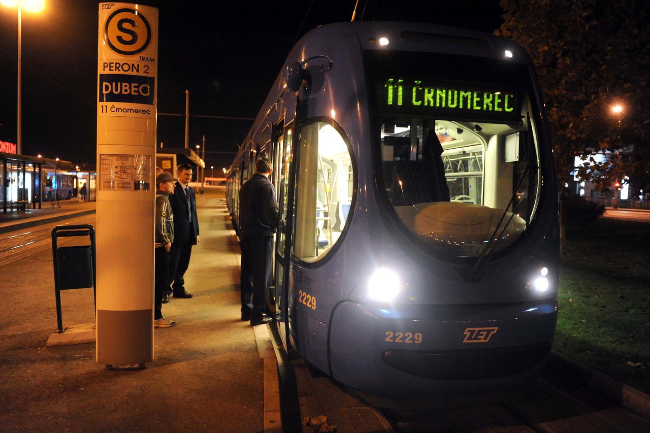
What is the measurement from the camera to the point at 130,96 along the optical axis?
14.9ft

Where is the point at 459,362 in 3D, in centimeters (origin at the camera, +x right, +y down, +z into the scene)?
(95, 103, 370)

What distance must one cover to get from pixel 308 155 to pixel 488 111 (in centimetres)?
152

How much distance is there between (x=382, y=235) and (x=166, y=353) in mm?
2802

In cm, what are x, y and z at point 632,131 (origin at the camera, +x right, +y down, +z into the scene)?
(613, -169, 1047)

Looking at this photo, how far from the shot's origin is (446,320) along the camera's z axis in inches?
143

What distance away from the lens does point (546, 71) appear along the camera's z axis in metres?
11.3

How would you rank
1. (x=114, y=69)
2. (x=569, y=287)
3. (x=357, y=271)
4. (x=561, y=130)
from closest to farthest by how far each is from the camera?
(x=357, y=271)
(x=114, y=69)
(x=569, y=287)
(x=561, y=130)

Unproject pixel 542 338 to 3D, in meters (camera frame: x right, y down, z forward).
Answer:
(1.63, 0.91, 3.94)

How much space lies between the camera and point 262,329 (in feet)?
19.9

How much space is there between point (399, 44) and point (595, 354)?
3.77 meters

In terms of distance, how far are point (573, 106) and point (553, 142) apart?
82cm

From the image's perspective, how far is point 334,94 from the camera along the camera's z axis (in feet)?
13.6

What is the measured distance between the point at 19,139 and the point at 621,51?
24943mm

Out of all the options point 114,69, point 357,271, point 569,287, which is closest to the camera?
point 357,271

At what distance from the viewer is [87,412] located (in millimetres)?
3895

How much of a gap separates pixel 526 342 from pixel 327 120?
7.43 ft

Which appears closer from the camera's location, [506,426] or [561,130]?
[506,426]

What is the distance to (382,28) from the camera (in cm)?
420

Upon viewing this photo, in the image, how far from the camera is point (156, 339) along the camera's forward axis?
18.6 ft

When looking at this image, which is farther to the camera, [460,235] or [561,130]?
[561,130]

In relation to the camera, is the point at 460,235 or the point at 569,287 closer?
the point at 460,235

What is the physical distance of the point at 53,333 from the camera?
580 centimetres
